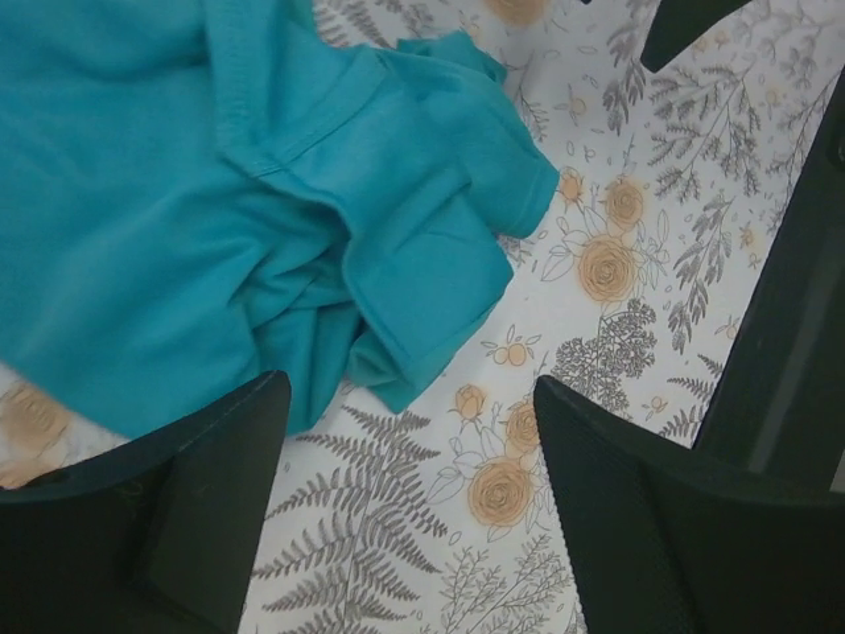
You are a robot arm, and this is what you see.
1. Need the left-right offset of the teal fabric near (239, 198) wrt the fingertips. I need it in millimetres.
Left by 71 millimetres
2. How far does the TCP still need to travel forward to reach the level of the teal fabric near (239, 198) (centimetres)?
9.4 centimetres
